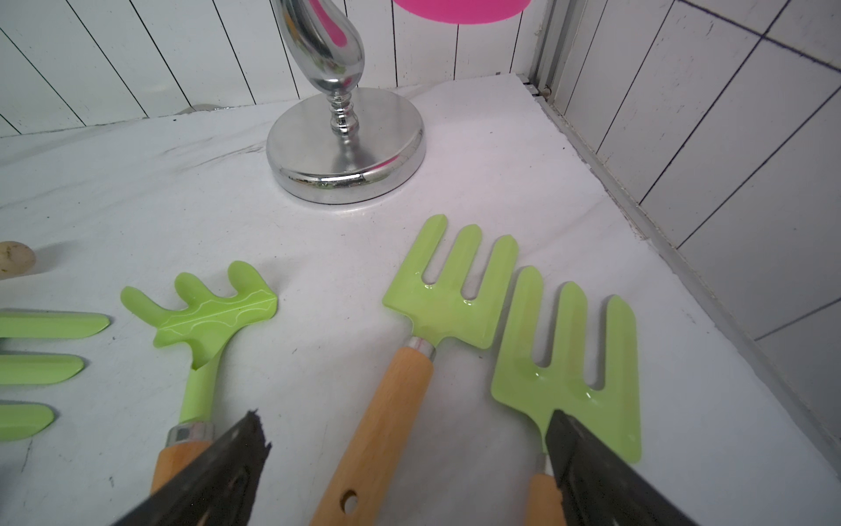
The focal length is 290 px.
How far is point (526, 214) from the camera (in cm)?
23.7
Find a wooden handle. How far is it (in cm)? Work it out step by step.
Location: (366, 468)
Edges: (354, 433), (400, 454)
Size in the image = sqrt((400 - 354)^2 + (454 - 433)^2) = 51 px
Actual size: about 2.1 cm
Depth = focal length * actual size / size in the image = 290 * 2.1 / 51 = 11.9 cm
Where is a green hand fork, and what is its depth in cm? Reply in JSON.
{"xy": [442, 314], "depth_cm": 18.0}
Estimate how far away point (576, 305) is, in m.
0.18
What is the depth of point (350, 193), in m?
0.25
